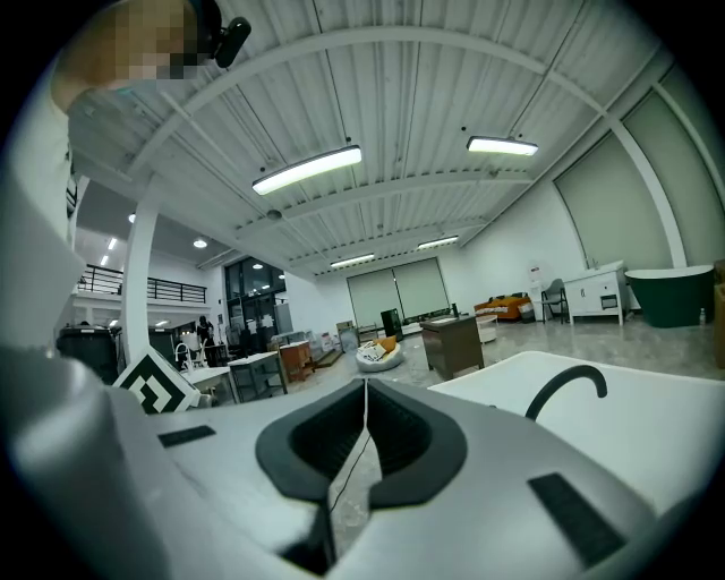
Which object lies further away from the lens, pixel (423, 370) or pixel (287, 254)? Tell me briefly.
I think pixel (287, 254).
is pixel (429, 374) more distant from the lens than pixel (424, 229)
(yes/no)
No.
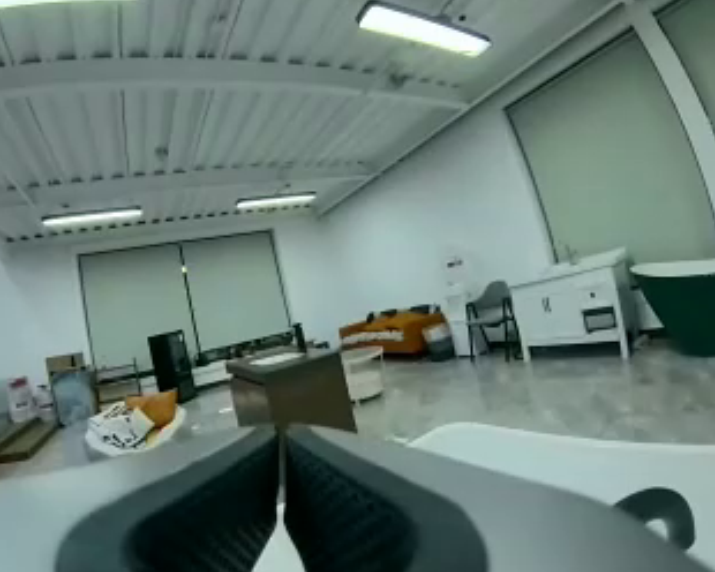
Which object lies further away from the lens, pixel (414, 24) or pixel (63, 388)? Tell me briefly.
I think pixel (63, 388).
